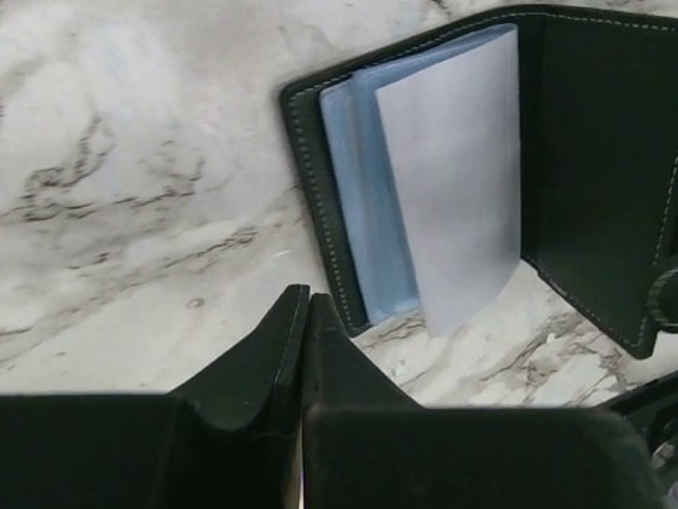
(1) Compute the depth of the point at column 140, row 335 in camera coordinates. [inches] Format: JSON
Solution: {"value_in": 7.4}
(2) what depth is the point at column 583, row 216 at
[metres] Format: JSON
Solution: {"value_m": 0.187}
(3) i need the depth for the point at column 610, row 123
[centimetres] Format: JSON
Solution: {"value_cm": 16.5}
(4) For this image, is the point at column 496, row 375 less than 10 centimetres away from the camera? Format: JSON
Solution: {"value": false}
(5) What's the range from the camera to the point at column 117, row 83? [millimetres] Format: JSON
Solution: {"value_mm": 147}
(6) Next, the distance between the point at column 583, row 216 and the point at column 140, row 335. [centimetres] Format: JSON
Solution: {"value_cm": 15.4}
